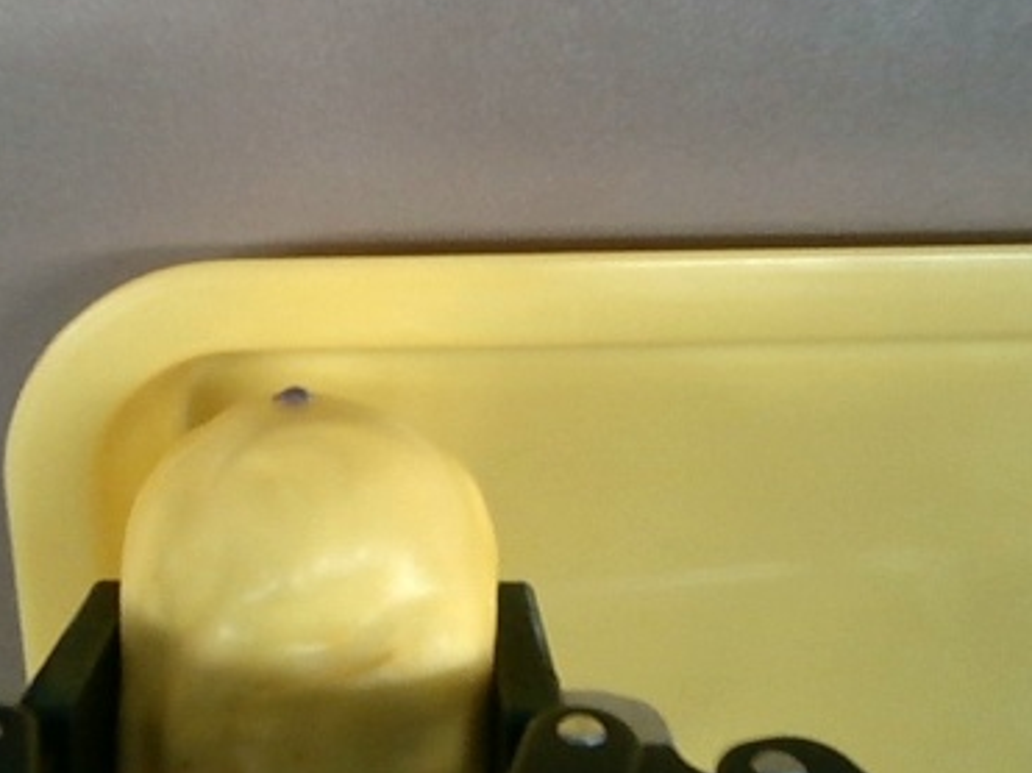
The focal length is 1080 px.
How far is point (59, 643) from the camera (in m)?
0.138
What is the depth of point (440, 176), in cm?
17.1
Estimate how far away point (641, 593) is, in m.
0.186
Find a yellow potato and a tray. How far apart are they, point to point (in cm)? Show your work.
Yellow potato: pixel (301, 574), depth ≈ 12.3 cm
Tray: pixel (816, 437), depth ≈ 18.0 cm
Difference across the image ≈ 8.2 cm
Depth difference = 18.0 − 12.3 = 5.7 cm
Total distance = √(difference across the image² + depth difference²) = √(8.2² + 5.7²) = 10.0 cm
